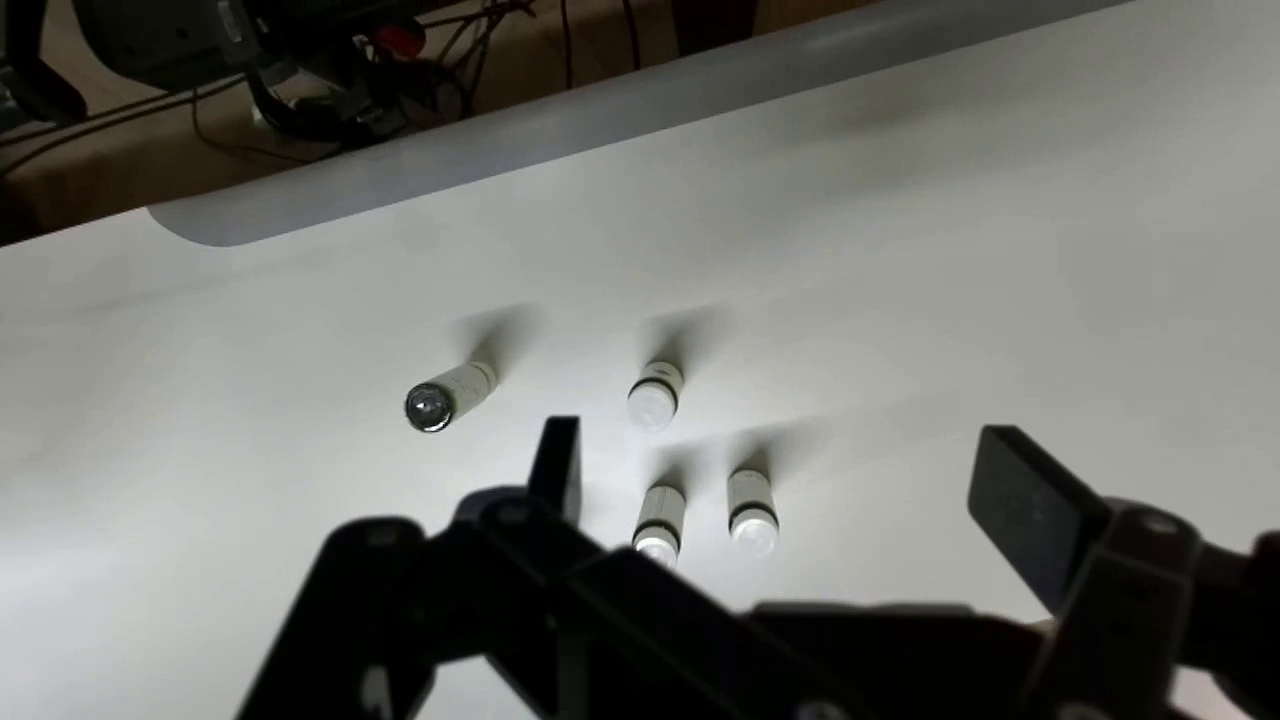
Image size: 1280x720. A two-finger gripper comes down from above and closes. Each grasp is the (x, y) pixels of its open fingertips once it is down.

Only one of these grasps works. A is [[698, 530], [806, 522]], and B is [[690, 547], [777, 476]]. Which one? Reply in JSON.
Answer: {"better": "A", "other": "blocked"}

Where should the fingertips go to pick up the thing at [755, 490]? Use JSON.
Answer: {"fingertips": [[707, 517], [795, 506]]}

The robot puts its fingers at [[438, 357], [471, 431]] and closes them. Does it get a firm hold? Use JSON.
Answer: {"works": true}

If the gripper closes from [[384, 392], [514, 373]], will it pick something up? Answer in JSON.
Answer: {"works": true}

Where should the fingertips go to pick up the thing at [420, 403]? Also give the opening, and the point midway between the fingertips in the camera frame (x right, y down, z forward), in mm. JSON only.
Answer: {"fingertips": [[429, 357], [473, 434]], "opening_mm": 44, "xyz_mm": [-96, 16, 366]}

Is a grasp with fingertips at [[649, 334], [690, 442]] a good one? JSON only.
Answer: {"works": true}

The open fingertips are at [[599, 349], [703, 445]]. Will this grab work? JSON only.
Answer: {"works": true}

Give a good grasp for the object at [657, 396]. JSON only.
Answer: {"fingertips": [[614, 378], [697, 410]]}

